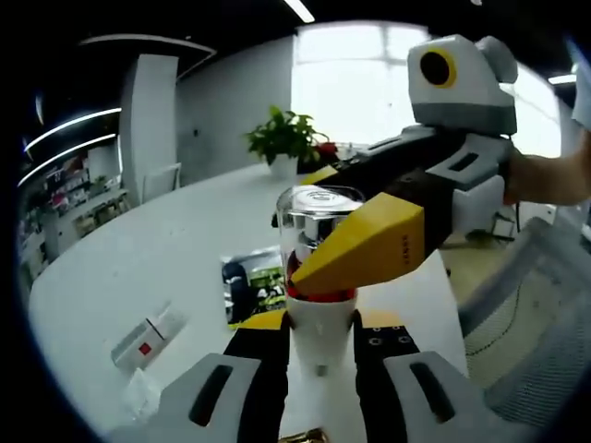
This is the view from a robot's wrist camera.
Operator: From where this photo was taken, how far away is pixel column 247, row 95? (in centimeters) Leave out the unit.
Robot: 201.0
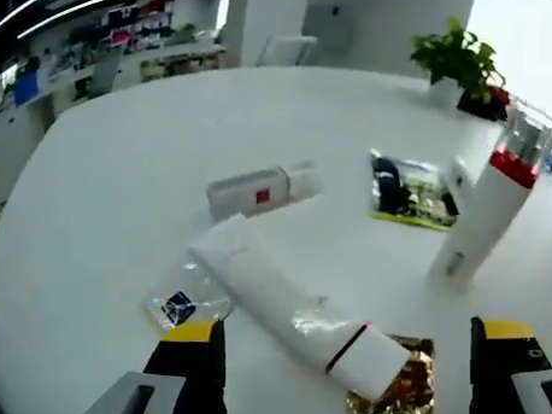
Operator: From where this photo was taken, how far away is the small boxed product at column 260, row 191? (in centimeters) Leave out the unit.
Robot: 25.1
